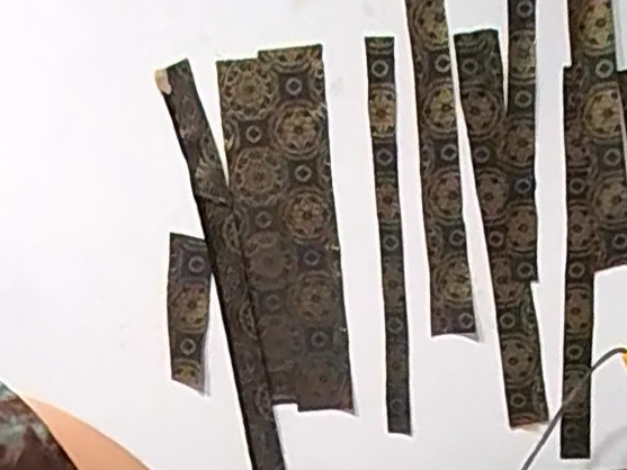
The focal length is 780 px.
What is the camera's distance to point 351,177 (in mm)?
879

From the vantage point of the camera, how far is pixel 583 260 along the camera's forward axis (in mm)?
870

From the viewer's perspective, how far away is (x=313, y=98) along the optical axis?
0.865 metres

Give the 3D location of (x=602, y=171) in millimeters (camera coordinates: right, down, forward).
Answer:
(324, -71, 857)

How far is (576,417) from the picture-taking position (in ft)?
2.914

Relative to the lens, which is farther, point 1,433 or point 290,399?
point 290,399

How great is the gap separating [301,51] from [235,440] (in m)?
0.449

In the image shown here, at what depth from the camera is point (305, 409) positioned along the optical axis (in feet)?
2.964

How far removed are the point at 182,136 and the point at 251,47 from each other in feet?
0.408

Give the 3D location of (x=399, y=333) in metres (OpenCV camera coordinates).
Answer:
(0.099, 0.114, 0.898)

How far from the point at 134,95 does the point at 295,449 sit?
447 mm

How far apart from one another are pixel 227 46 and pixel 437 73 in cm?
23.4

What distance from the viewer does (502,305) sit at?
88.9cm

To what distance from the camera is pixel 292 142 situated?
2.851 feet

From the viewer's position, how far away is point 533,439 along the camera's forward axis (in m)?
0.881

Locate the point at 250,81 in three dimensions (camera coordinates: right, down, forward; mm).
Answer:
(-70, -171, 868)

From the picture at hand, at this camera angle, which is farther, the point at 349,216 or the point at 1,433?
the point at 349,216

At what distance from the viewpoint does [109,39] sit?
874 mm

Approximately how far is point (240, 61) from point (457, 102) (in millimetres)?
245

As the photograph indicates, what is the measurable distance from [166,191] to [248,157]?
101mm

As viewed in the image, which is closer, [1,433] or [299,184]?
[1,433]
